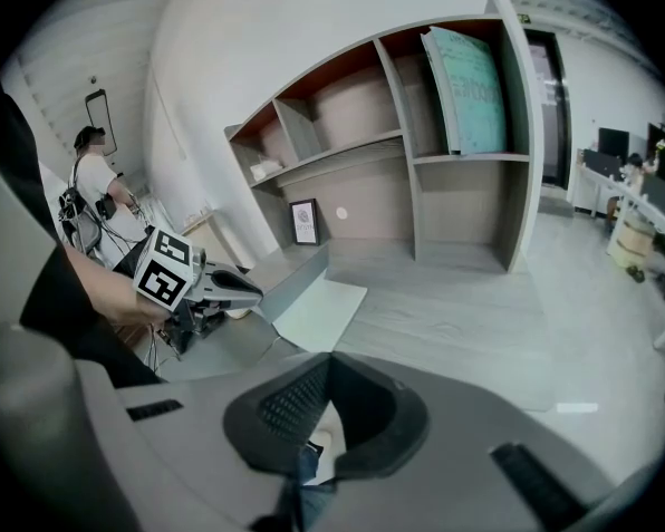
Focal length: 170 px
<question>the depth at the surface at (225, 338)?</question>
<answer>107.2 cm</answer>
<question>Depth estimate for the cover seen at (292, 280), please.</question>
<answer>34.2 cm</answer>
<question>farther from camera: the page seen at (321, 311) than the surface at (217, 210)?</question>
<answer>no</answer>
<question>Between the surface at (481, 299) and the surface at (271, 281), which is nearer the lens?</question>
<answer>the surface at (481, 299)</answer>
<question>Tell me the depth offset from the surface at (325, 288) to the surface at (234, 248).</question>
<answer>103.2 cm</answer>
